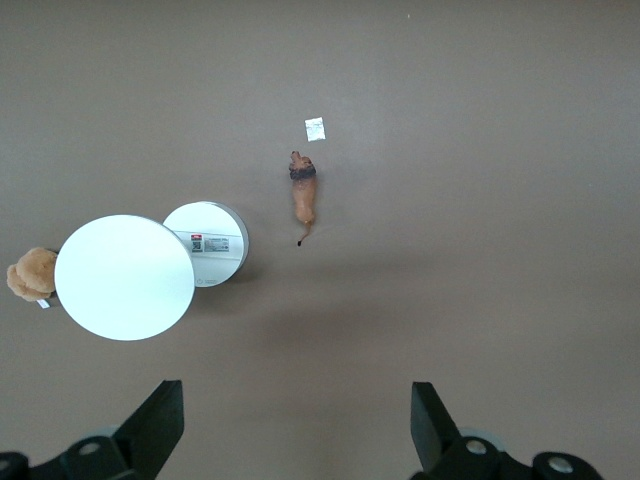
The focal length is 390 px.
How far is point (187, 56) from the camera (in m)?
0.524
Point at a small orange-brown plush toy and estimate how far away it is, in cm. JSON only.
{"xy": [30, 277], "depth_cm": 52.2}
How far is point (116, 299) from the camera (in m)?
0.347
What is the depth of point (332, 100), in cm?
53.5
